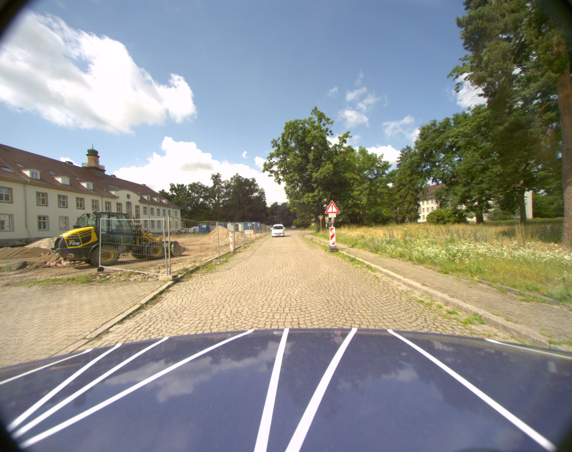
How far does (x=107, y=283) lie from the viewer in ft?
21.8

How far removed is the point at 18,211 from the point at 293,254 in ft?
141

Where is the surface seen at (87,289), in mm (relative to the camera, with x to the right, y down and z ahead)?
(-5770, 1776, 5808)

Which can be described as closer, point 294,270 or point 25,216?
point 294,270

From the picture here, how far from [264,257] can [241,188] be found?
69.5 m

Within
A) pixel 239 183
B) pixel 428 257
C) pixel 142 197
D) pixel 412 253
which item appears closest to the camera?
pixel 428 257

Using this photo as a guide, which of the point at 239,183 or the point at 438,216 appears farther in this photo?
the point at 239,183

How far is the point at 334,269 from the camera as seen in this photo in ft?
26.4

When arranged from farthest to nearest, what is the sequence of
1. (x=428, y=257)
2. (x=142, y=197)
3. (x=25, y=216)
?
1. (x=142, y=197)
2. (x=25, y=216)
3. (x=428, y=257)

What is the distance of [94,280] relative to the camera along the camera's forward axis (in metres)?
6.68

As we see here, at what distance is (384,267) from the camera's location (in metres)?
7.54

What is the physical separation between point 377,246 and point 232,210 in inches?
2931

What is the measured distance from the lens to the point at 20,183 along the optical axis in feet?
96.1

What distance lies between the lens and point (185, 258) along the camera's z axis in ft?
40.8

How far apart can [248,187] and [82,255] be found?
7150 cm

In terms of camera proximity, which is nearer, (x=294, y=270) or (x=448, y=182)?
(x=294, y=270)

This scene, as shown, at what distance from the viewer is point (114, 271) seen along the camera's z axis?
8517 mm

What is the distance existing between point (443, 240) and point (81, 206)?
55.0 meters

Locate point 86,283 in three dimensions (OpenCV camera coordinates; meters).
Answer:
(-6.12, 1.68, 6.13)

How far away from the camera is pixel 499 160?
1150cm

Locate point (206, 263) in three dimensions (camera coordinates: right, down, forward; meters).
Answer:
(-4.01, 1.75, 10.03)

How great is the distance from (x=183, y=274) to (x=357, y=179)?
26.5 m

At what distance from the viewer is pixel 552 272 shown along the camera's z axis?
14.3ft
